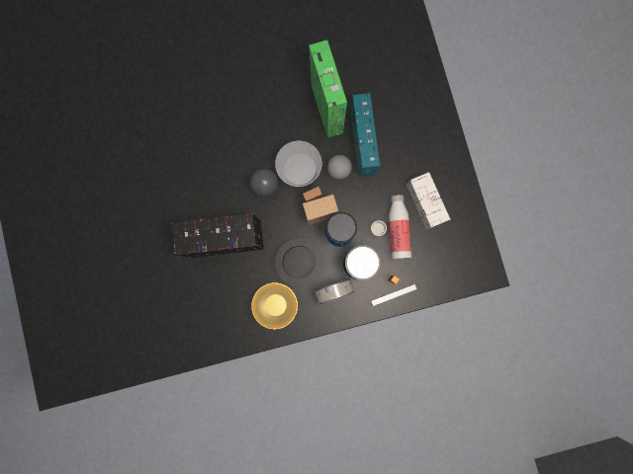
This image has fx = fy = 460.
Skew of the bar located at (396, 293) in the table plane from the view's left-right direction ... 21 deg
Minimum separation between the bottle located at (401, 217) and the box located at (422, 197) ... 2.2 cm
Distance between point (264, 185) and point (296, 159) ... 11.7 cm
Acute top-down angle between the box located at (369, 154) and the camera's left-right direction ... 83 deg
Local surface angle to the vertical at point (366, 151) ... 89 deg
